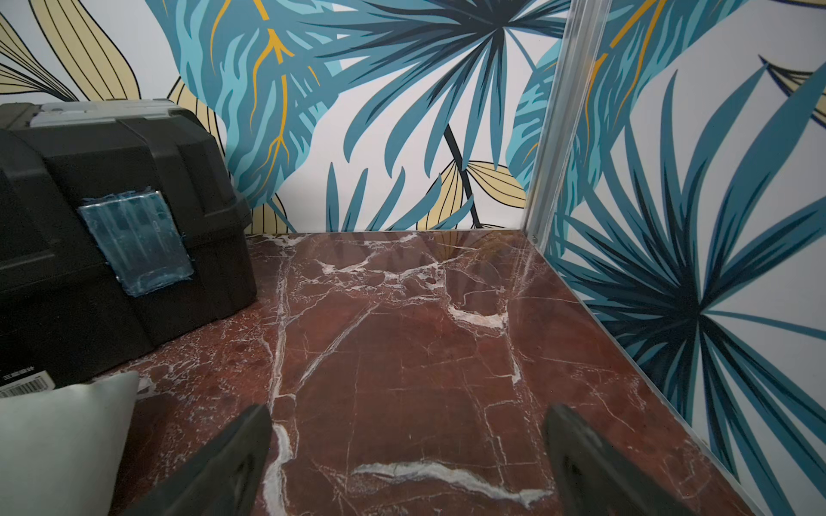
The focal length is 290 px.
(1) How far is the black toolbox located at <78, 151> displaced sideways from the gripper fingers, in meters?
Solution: left 0.223 meters
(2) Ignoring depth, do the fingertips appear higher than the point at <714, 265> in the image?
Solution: no
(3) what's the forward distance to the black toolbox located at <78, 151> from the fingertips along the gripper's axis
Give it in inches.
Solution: 5.5 inches
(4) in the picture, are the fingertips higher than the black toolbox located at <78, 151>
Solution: no
